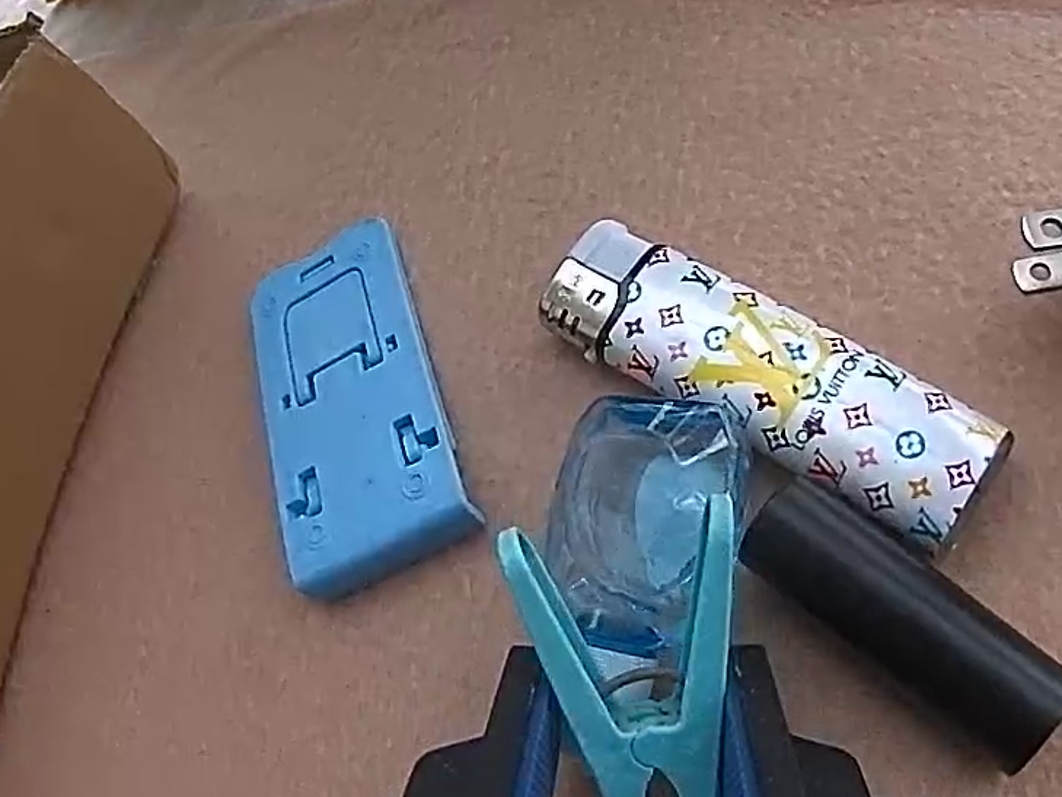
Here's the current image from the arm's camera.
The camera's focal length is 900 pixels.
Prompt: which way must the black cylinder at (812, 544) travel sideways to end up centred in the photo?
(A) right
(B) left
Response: B

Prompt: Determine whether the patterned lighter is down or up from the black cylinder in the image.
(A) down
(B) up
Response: B

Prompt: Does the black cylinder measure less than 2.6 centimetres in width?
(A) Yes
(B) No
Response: A

